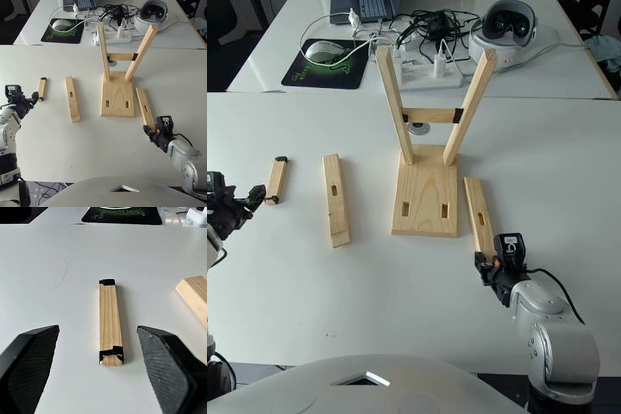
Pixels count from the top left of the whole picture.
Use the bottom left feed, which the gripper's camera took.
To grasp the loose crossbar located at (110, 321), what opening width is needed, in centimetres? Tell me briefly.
The width across the loose crossbar located at (110, 321) works out to 2.4 centimetres.

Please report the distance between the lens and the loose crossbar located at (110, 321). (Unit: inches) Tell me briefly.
The estimated depth of the loose crossbar located at (110, 321) from the camera is 6.0 inches.

